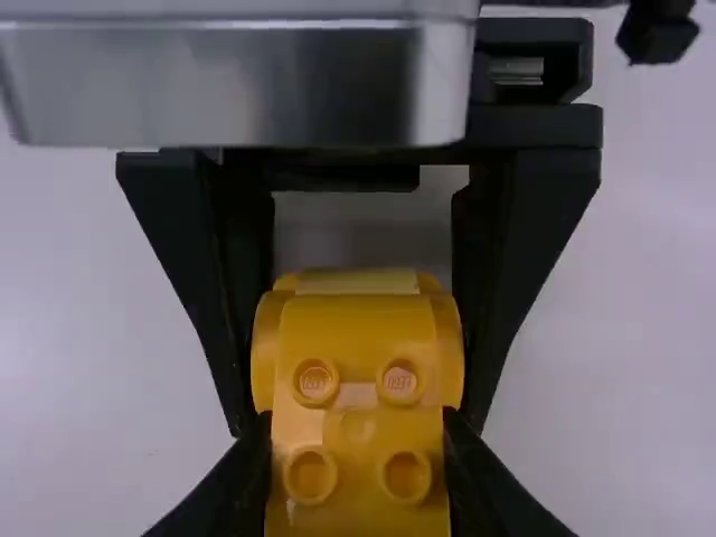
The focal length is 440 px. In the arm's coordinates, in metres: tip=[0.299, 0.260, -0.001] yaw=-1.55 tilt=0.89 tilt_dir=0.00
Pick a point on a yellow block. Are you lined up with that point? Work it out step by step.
Yellow block: at (356, 351)
Going straight down, the gripper lands at: (362, 434)
Offset right in the image ~ -0.002 m
Offset up in the image ~ 0.014 m
Image right, in the arm's axes = (cos(yaw), sin(yaw)) = (cos(-1.55), sin(-1.55)) = (0.021, -1.000)
Image up, in the arm's axes = (-sin(yaw), cos(yaw)) = (1.000, 0.021)
Move = offset right * image right + offset up * image up = -0.002 * (0.021, -1.000) + 0.014 * (1.000, 0.021) = (0.014, 0.002) m
Goal = tip + move = (0.299, 0.260) + (0.014, 0.002) = (0.313, 0.262) m
Length of the move = sqrt(0.014**2 + 0.002**2) = 0.014 m
Lined up (within 0.02 m)? 0.014 < 0.02, so yes
